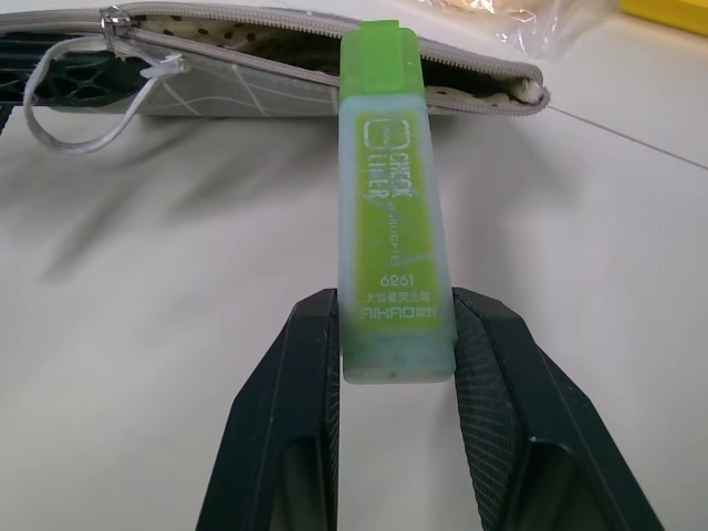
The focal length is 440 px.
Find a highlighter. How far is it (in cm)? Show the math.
Pixel: (388, 200)
Endpoints: (338, 204), (438, 200)
Size in the image = √((438 - 338)² + (204 - 200)²) = 100 px
Actual size ≈ 2.2 cm
Depth = focal length × actual size / size in the image = 440 × 2.2 / 100 = 9.7 cm
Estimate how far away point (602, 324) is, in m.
0.16
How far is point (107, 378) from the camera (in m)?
0.15
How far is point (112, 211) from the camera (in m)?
0.20
